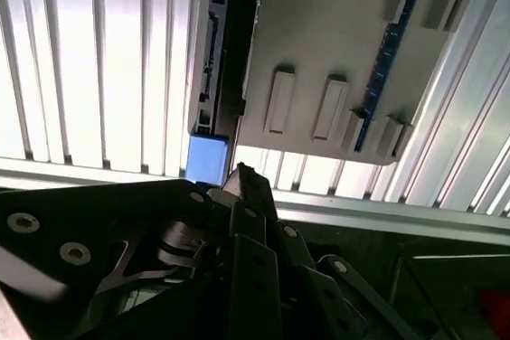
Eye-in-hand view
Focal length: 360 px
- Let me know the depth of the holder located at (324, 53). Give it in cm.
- 30.1 cm.
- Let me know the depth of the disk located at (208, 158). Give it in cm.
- 19.4 cm.
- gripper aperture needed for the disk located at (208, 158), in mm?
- Somewhere near 22 mm.
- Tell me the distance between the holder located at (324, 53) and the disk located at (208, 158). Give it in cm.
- It's about 17.7 cm.
